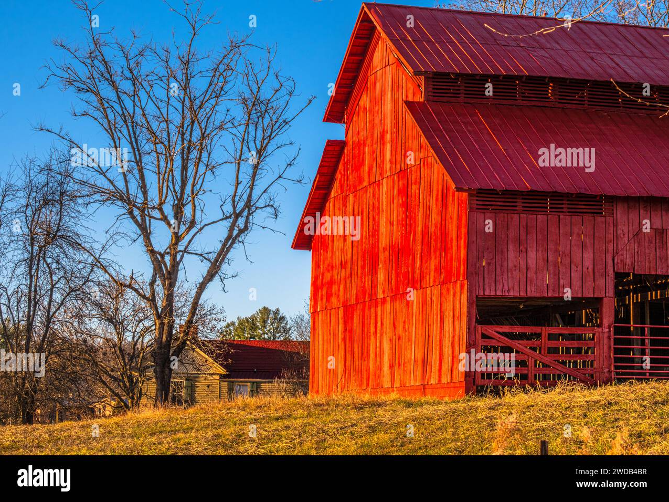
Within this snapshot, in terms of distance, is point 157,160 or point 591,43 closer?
point 591,43

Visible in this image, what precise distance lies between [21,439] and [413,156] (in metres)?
11.7

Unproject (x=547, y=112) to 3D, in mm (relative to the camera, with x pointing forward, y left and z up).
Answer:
(23391, -5721, 3736)

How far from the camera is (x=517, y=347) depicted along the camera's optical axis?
19.7 meters

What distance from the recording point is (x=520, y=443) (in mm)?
13266

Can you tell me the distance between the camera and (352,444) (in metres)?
14.2

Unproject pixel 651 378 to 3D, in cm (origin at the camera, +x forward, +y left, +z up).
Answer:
(2102, -767, -309)

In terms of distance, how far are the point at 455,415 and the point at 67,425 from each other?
1115cm

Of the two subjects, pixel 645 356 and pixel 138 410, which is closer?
pixel 645 356

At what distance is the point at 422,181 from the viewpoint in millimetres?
22116

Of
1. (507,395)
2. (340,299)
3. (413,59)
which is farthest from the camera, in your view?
(340,299)

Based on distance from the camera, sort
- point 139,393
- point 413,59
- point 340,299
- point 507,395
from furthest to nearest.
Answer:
point 139,393 → point 340,299 → point 413,59 → point 507,395

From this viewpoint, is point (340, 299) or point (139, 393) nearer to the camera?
point (340, 299)

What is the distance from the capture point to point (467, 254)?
19.8m

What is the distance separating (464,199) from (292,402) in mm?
6515

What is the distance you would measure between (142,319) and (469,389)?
1649 centimetres

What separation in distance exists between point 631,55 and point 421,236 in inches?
360

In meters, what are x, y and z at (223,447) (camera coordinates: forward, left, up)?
(15.26, 1.96, -3.45)

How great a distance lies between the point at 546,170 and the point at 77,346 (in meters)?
19.0

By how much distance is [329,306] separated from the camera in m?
28.4

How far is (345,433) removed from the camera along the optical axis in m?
15.2

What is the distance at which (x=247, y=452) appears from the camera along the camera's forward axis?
14.7 meters
